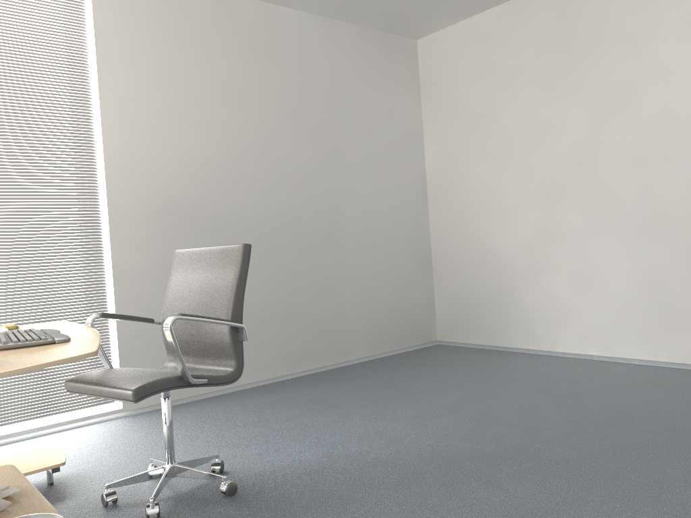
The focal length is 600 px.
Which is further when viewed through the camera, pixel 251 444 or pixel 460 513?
pixel 251 444

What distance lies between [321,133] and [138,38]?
63.8 inches

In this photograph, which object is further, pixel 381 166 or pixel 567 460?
pixel 381 166

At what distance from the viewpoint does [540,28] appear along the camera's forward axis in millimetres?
4851

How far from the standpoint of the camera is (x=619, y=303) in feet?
14.8

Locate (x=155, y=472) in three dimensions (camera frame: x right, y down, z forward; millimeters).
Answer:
(-807, 907, 2541)

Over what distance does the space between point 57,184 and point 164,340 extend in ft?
5.25

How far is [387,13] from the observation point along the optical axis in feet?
16.9

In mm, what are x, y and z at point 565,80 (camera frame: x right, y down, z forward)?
(1735, -1406, 4713)

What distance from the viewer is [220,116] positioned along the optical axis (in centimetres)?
445

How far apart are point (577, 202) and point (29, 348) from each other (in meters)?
4.02

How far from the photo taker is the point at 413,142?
19.0 feet

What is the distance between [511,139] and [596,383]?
2.21 metres

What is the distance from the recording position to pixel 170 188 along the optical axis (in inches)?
165

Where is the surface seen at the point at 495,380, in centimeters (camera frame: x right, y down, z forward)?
(106, 85, 420)

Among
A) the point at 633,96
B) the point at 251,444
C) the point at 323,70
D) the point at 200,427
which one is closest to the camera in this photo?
the point at 251,444

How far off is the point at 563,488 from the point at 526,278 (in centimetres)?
295

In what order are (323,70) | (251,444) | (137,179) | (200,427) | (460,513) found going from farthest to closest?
(323,70), (137,179), (200,427), (251,444), (460,513)

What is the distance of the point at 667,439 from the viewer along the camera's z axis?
110 inches

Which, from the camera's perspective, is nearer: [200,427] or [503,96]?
[200,427]

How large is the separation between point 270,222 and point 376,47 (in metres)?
2.04

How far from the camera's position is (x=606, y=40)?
4447 millimetres

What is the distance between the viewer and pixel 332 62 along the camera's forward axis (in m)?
5.16
